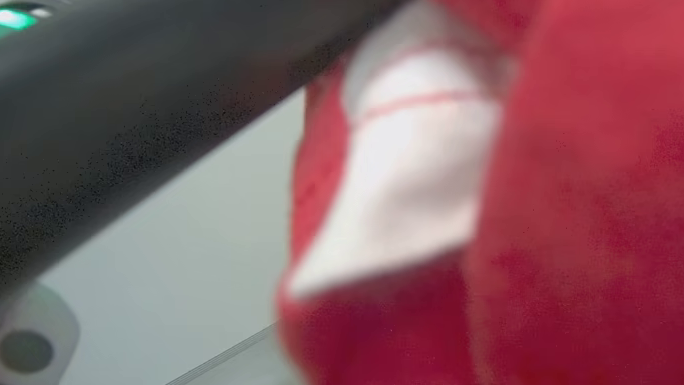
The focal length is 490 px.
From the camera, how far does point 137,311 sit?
0.665 meters

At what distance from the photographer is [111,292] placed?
65.0 cm

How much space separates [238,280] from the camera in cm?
72.1

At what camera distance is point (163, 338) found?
0.690 m

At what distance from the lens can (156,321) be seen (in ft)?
2.224

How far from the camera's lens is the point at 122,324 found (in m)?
0.660

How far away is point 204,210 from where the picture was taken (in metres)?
0.663
